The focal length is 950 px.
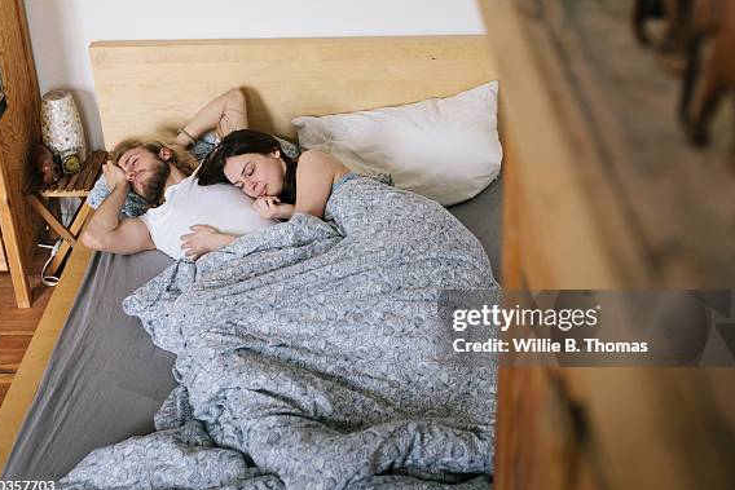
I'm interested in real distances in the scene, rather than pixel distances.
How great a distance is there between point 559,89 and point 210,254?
185 centimetres

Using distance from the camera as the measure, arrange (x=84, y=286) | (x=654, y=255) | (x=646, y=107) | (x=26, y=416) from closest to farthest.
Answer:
1. (x=654, y=255)
2. (x=646, y=107)
3. (x=26, y=416)
4. (x=84, y=286)

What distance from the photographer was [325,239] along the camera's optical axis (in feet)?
7.30

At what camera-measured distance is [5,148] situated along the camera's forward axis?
2656 mm

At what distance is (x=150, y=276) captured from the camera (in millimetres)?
2441

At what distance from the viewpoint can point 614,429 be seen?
364 millimetres

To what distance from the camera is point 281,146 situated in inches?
102

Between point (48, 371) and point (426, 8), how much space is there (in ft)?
4.91

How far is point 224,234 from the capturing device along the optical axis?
240 cm

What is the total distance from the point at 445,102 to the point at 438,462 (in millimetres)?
1436

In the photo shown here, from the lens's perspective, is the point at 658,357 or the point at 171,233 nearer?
the point at 658,357

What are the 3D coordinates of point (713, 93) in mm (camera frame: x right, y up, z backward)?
(140, 61, -382)

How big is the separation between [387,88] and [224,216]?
2.30 ft

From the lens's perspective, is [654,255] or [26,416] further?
[26,416]

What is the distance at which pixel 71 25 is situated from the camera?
2.82 meters

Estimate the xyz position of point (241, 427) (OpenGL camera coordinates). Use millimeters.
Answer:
(-234, -338, -1755)

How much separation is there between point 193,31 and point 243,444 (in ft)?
4.89

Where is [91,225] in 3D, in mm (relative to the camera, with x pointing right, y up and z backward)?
(-722, 51, -2470)

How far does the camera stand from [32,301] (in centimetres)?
284

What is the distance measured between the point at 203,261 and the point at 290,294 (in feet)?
1.02

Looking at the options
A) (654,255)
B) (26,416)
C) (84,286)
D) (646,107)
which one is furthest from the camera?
(84,286)

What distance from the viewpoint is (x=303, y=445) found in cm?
160

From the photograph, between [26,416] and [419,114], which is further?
[419,114]
